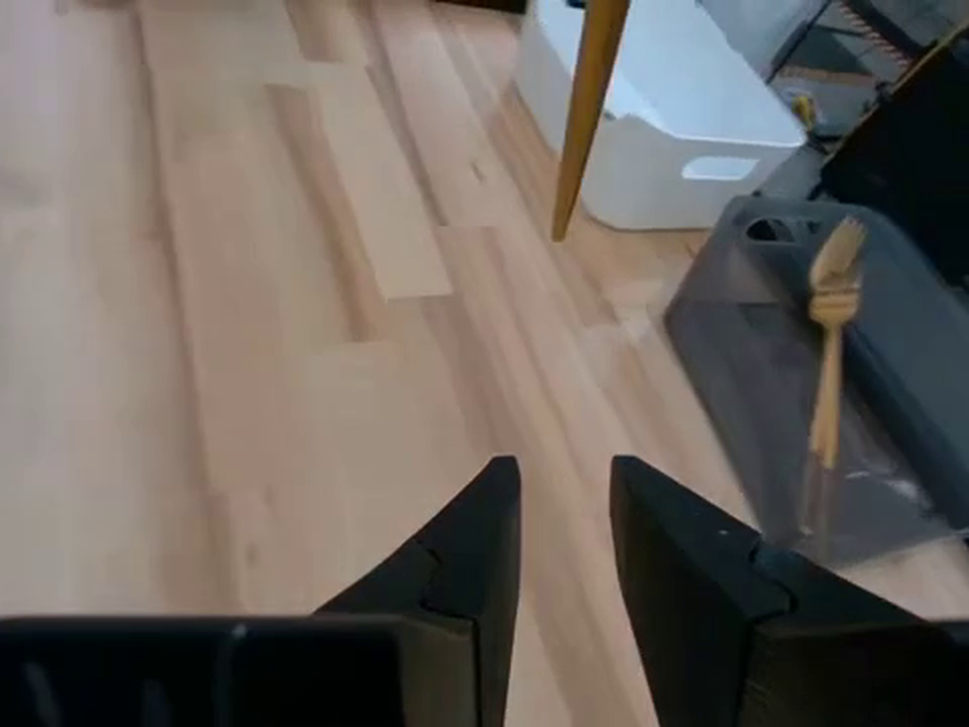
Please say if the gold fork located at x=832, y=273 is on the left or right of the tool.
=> It's right for the gold fork located at x=832, y=273.
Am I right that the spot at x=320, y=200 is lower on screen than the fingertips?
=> No.
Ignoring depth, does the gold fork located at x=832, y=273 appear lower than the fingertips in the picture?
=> No.
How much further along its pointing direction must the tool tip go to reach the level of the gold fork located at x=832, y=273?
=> I'd say 295 mm.
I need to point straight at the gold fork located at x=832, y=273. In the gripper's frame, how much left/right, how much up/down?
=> You'd move 181 mm right and 31 mm down.
